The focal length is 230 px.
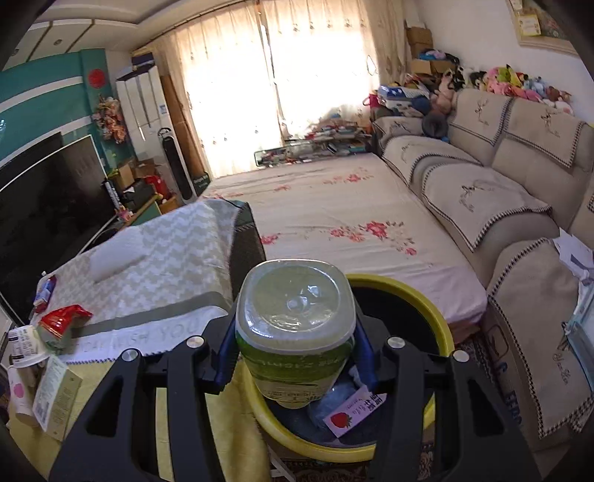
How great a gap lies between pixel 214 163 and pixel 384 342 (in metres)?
3.023

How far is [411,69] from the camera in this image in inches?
68.76

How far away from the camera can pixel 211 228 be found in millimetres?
366

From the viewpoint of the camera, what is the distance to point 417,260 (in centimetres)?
92.7

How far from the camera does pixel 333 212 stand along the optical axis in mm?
1377

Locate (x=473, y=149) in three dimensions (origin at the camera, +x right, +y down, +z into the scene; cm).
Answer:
(132.4, -69.6, 120.5)

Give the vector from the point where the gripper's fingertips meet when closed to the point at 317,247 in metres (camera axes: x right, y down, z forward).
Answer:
(0.112, -0.011, 0.998)

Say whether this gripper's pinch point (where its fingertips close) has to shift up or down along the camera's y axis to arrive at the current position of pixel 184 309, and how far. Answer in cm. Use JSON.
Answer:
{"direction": "down", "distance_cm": 4.4}

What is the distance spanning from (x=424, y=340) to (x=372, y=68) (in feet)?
9.353

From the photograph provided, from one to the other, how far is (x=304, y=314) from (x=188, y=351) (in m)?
0.046

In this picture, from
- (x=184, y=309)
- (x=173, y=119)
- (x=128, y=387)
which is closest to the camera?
(x=128, y=387)

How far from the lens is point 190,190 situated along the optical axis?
2.347 metres

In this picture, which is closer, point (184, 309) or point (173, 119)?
point (184, 309)

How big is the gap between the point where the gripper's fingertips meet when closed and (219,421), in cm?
12.8

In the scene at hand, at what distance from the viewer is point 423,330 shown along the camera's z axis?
0.774 feet

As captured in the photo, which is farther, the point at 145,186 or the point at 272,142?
the point at 272,142

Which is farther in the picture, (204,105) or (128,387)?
(204,105)

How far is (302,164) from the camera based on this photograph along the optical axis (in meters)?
2.246

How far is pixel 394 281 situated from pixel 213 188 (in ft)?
7.490

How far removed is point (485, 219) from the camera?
662 mm

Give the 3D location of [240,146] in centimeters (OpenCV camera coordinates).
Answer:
(-67.9, -118.6, 258.9)

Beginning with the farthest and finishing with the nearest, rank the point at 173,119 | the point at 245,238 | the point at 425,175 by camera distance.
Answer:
the point at 173,119 > the point at 425,175 > the point at 245,238

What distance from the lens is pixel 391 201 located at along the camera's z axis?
4.496 feet

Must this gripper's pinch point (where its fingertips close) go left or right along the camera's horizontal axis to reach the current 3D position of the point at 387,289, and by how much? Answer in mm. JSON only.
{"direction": "right", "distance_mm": 120}

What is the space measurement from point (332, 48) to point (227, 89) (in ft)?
4.300

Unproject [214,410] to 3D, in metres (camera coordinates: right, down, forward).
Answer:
(-0.069, 0.142, 0.146)

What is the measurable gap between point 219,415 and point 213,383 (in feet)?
0.440
